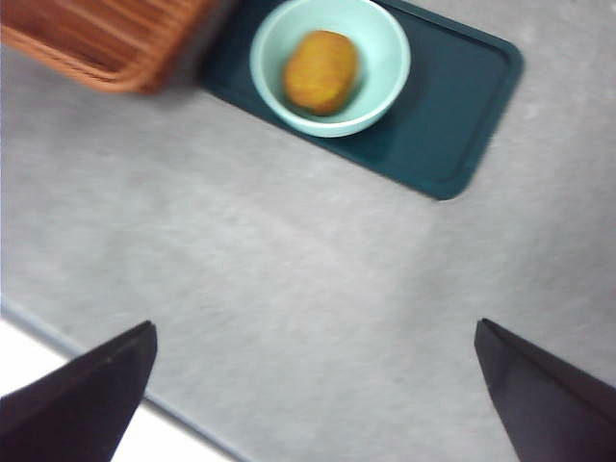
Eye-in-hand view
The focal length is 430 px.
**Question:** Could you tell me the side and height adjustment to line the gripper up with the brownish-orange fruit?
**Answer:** Jog 0.4 centimeters to the right and 6.4 centimeters up.

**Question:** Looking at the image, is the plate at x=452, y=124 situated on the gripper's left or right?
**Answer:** Easy: right.

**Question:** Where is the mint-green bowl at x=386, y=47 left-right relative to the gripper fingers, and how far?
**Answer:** Maybe 5.8 centimeters to the right.

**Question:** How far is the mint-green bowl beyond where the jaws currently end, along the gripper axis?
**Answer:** 28.7 centimeters along the approach axis.

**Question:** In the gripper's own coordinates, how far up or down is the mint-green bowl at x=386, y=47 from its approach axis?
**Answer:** For the arm to point straight at the mint-green bowl at x=386, y=47, its up/down shift in the tool frame is 8.2 centimeters up.

